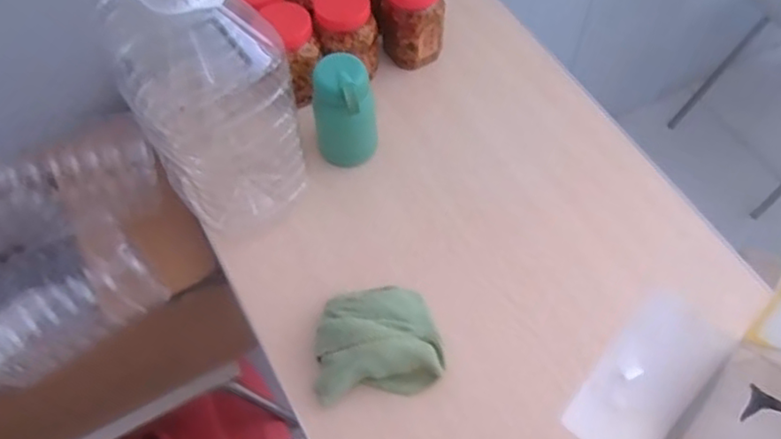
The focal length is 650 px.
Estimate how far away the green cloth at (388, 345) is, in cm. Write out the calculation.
Edges: (314, 347), (443, 348)
Real size ≈ 14.0 cm
Size in pixels = √((443 - 314)² + (348 - 347)²) = 129 px
Depth = focal length · real size / size in pixels = 650 · 14.0 / 129 = 70.5 cm
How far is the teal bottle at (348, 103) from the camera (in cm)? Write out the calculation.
Edges: (336, 52), (349, 168)
Real size ≈ 14.4 cm
Size in pixels = √((349 - 336)² + (168 - 52)²) = 117 px
Depth = focal length · real size / size in pixels = 650 · 14.4 / 117 = 80.0 cm
